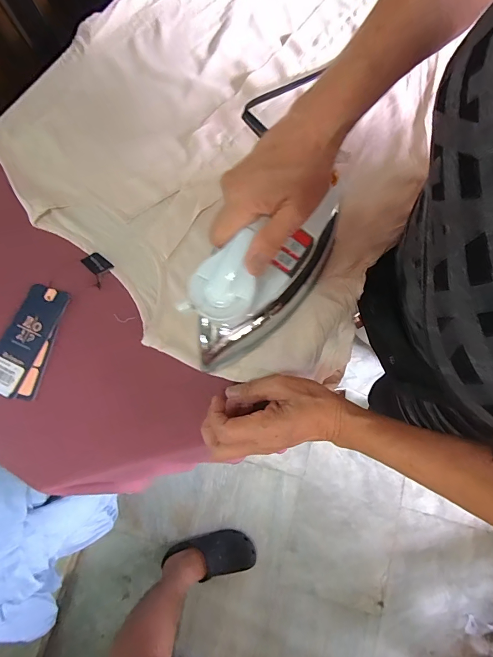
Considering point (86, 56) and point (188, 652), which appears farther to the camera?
point (188, 652)

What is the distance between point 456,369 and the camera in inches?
8.20

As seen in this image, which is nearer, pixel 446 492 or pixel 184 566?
pixel 446 492

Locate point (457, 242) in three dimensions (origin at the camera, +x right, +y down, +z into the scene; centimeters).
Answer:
(11.7, -4.7, 19.3)

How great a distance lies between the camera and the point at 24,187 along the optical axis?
434 mm

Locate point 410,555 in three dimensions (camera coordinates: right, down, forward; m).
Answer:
(0.481, 0.660, 1.016)

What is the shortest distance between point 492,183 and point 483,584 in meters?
1.26

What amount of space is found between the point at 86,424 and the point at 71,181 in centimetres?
27.4

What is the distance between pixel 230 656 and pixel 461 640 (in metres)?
0.64

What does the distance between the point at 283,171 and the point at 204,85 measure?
0.27m

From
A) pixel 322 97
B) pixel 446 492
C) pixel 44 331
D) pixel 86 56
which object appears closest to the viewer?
pixel 322 97

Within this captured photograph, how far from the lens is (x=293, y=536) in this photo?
1072 mm

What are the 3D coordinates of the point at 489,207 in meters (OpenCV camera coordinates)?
(0.120, -0.059, 0.171)

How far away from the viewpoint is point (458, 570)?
3.257 ft

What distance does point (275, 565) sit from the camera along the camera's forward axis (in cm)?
104.6

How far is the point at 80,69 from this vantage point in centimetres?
47.5

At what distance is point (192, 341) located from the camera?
0.40 meters

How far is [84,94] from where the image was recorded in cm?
46.7

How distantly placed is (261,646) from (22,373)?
1.05 meters

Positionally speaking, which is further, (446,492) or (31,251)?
(31,251)

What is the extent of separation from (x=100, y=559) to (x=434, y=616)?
973 millimetres

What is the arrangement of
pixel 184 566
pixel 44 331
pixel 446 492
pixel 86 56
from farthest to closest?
pixel 184 566 > pixel 86 56 > pixel 44 331 > pixel 446 492

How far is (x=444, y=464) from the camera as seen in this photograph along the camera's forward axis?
293mm
